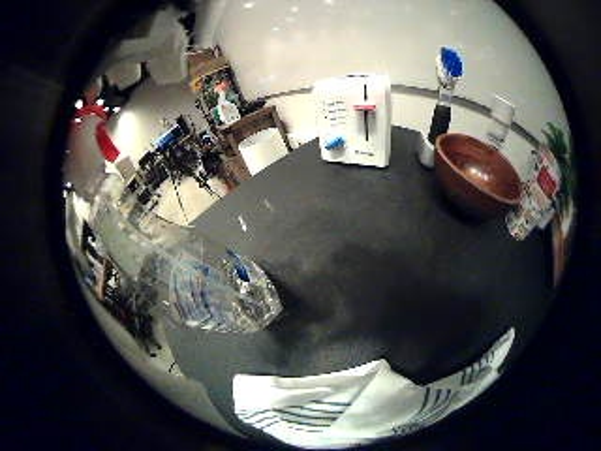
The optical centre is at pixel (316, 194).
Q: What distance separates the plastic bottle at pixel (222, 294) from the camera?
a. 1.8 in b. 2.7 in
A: b.
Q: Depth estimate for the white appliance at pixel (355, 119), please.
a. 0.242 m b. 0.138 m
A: a.
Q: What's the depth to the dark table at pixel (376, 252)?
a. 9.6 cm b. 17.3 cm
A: b.
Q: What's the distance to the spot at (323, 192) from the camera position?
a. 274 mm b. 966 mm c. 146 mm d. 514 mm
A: a.
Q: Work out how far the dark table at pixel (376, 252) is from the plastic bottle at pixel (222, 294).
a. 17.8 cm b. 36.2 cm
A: a.
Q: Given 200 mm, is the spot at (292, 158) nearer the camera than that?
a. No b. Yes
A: a.
